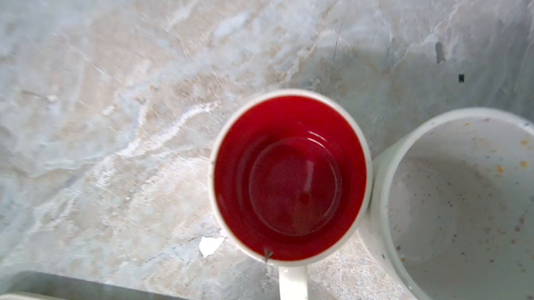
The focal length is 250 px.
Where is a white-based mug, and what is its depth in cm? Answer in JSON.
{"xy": [511, 261], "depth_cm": 13.5}
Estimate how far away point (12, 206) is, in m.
0.21
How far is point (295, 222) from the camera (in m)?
0.20
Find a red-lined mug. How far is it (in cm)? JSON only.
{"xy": [291, 161], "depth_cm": 19.9}
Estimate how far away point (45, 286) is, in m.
0.20
